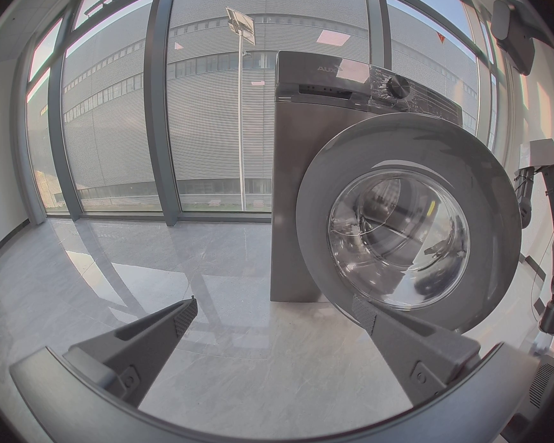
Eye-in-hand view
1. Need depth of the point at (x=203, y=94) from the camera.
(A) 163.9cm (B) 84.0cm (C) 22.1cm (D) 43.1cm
B
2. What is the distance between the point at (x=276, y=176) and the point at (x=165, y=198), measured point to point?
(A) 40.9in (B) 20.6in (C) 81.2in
A
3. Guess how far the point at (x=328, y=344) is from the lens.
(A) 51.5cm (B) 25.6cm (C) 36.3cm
A
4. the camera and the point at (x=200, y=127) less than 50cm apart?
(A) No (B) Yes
A
